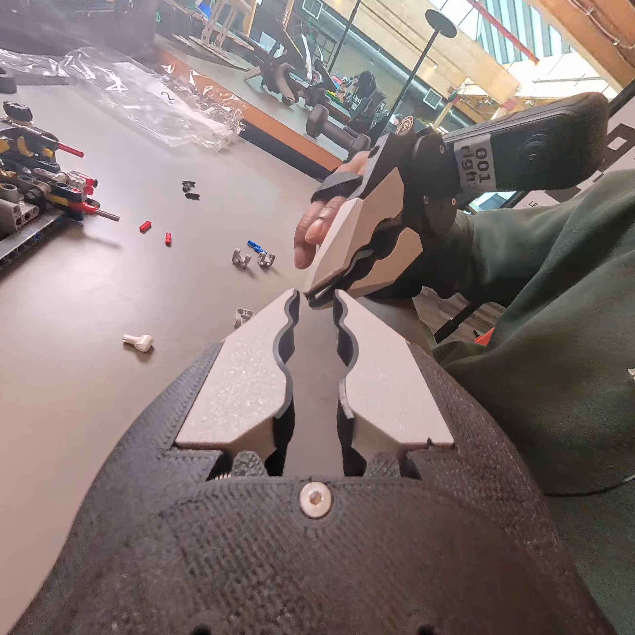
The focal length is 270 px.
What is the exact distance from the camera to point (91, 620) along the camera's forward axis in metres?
0.04

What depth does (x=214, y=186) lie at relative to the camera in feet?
1.22

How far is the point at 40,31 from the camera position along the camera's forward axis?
0.37 m

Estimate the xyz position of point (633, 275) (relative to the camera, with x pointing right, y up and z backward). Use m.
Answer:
(0.265, 0.036, -0.224)

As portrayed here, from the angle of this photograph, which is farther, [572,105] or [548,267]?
[548,267]

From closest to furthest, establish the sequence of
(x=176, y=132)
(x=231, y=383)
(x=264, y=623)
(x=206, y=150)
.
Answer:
(x=264, y=623) < (x=231, y=383) < (x=176, y=132) < (x=206, y=150)

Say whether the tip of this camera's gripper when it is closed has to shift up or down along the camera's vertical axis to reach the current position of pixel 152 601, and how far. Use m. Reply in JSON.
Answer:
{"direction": "down", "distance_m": 0.056}

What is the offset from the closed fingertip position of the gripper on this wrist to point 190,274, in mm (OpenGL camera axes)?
(-112, 24, -83)

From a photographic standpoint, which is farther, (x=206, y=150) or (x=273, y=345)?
(x=206, y=150)

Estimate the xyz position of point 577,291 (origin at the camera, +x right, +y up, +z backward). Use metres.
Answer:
(0.244, 0.024, -0.251)

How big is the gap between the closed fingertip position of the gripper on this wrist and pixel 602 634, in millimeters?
135

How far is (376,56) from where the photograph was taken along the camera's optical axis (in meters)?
4.28

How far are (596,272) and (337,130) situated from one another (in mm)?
594

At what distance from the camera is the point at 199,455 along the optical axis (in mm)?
61

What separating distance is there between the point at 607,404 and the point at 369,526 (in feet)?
0.82

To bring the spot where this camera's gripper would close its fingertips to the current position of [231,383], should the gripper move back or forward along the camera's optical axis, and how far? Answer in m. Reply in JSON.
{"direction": "back", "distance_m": 0.074}

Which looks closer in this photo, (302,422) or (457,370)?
(302,422)

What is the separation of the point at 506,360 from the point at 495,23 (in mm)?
6440

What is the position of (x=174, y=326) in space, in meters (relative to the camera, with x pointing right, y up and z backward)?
(-0.103, -0.007, -0.192)

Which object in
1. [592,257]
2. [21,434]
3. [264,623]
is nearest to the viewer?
[264,623]

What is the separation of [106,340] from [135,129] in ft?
1.22

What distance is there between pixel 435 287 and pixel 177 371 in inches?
14.52

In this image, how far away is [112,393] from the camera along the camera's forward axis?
0.15m

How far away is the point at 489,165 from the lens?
0.598 ft

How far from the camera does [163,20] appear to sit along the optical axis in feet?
2.00

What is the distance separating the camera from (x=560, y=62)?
4.24 meters

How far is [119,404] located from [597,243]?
416mm
